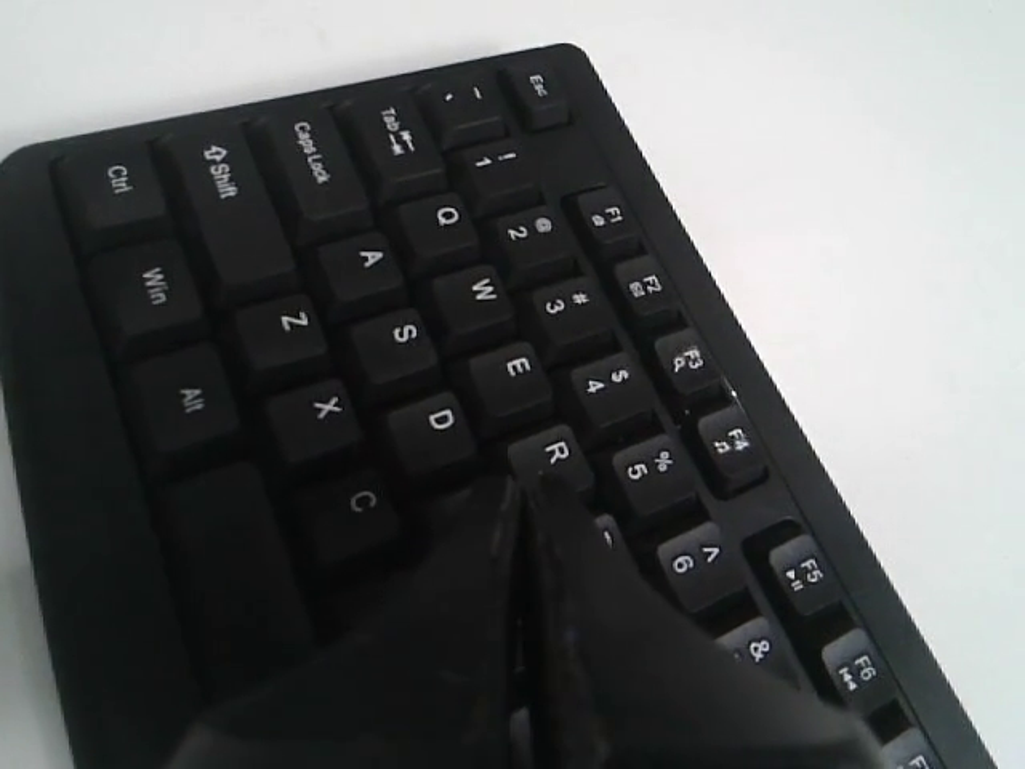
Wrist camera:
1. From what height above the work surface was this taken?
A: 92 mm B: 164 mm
B: 164 mm
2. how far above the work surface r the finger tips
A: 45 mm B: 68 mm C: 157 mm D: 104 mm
A: 45 mm
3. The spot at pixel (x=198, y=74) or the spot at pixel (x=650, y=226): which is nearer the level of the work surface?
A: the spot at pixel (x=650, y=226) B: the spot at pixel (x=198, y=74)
B: the spot at pixel (x=198, y=74)
